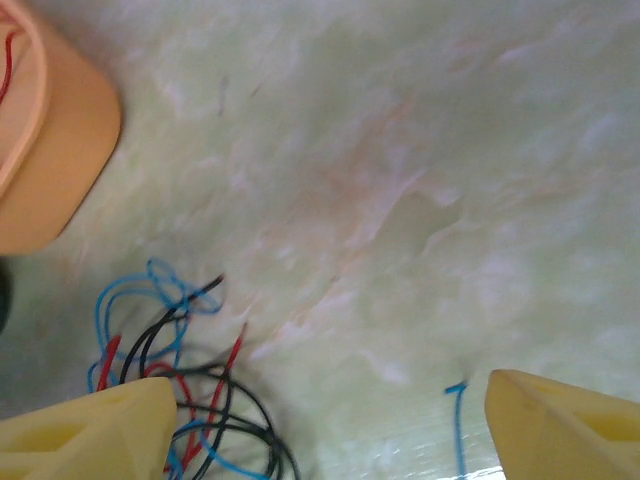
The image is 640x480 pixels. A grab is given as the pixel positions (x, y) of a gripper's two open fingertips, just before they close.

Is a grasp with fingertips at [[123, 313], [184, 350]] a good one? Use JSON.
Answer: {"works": true}

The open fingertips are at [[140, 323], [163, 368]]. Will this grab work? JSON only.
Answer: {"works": true}

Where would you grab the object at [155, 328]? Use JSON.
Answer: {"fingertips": [[140, 319], [163, 368]]}

